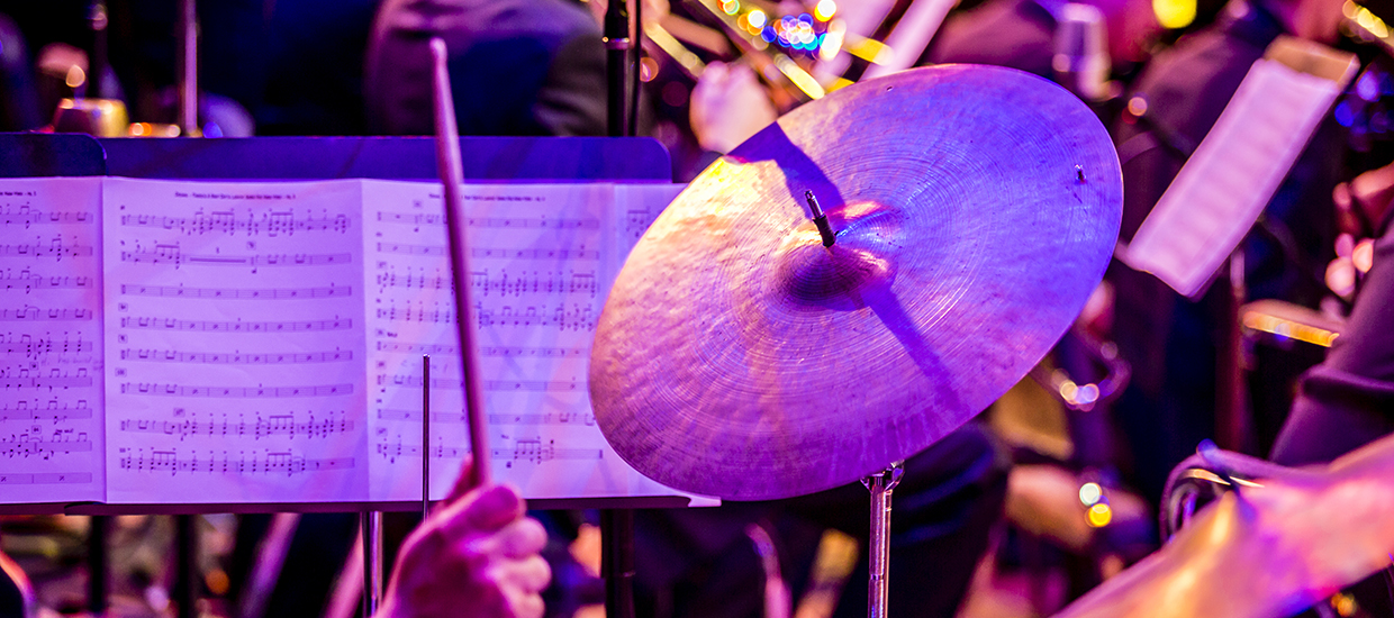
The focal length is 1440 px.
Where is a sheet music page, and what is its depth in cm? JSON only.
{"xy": [517, 334], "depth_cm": 152.8}
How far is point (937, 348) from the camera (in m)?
1.161
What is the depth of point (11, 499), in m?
1.490
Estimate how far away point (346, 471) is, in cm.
149.6
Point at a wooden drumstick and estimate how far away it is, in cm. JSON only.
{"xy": [459, 263], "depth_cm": 94.0}
